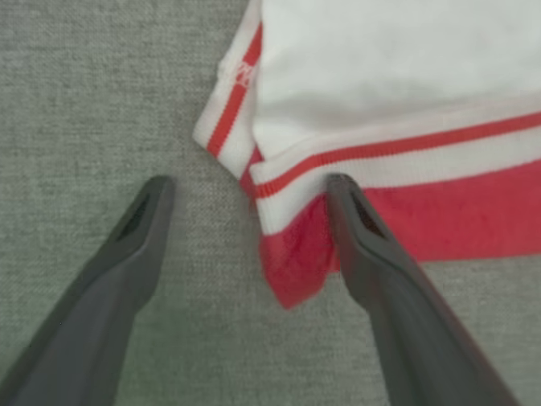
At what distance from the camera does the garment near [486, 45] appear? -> 100mm
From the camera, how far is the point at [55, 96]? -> 90mm
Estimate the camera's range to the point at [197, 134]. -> 95mm
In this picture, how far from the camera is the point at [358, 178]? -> 104mm
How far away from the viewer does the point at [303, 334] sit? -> 107mm
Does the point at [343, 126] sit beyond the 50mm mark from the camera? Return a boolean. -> True
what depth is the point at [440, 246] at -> 110mm
